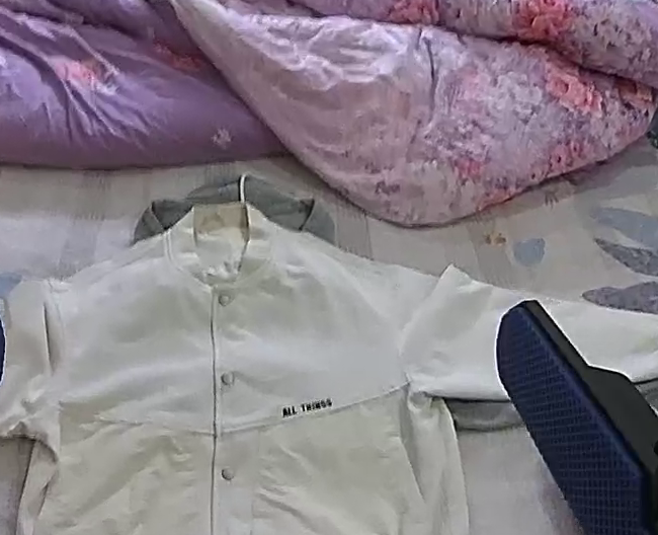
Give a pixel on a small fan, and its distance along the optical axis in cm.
I'd need a view that shows the small fan, and this one doesn't.
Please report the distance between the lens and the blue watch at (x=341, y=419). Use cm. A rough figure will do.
I can't spot any blue watch.
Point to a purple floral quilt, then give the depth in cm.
(x=281, y=58), 103 centimeters
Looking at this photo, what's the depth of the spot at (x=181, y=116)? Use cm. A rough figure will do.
103 centimeters
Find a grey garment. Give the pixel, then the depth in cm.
(x=168, y=216), 94 centimeters
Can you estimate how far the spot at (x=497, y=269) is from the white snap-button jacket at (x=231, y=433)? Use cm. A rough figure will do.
48 centimeters
